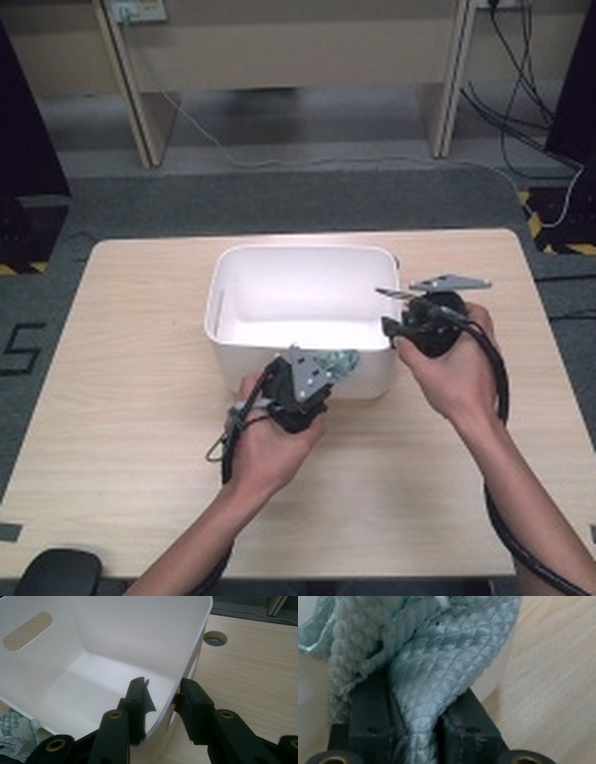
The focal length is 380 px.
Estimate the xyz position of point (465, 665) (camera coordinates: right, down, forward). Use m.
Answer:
(0.004, -0.003, 0.090)

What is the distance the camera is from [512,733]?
0.688 feet

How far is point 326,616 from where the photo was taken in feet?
0.33

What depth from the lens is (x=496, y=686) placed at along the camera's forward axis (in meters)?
0.22

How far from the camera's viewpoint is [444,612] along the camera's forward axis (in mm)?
91

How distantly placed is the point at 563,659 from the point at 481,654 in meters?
0.16

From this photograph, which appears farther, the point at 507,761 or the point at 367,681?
the point at 367,681

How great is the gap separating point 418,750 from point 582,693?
162 millimetres

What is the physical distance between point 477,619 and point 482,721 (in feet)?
0.08

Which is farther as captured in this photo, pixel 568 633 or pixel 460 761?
pixel 568 633

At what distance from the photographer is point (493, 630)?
0.09 metres

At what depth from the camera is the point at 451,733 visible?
81mm

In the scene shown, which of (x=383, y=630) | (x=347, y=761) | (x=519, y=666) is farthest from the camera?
(x=519, y=666)

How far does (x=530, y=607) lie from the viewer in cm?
26.3

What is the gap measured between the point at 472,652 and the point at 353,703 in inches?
1.18

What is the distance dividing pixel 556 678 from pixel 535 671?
1.2cm

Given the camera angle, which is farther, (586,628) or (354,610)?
(586,628)

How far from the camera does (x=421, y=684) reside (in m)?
0.09

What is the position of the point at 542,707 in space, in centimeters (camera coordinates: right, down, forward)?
(5.0, 1.5, 21.9)

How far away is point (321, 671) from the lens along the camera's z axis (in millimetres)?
118

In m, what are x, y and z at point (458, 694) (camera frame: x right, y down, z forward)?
(0.002, 0.003, 0.091)

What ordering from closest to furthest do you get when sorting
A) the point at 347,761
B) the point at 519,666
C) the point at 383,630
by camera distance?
the point at 347,761 < the point at 383,630 < the point at 519,666
